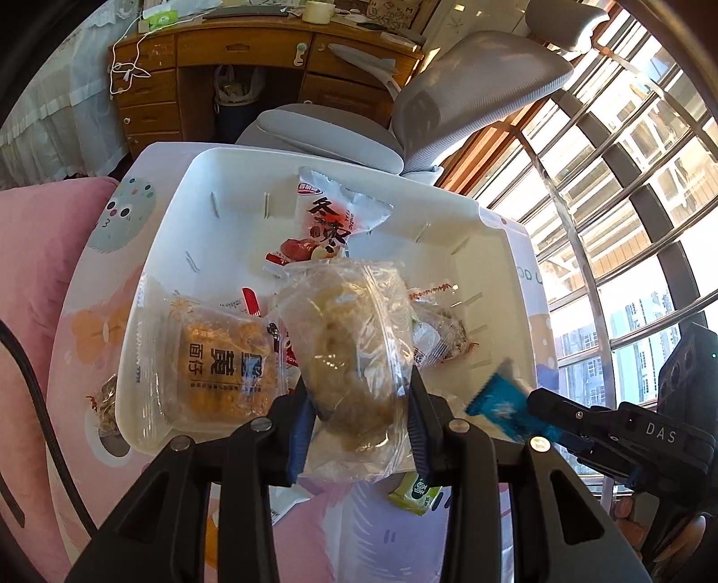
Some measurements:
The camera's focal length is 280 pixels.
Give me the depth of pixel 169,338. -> Maybe 14.2cm.
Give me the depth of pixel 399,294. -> Maybe 12.4cm.
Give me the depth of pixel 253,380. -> Maybe 17.6cm.
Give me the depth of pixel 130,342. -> Maybe 12.9cm.
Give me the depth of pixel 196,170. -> Maybe 19.2cm.
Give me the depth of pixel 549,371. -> Maybe 33.1cm.
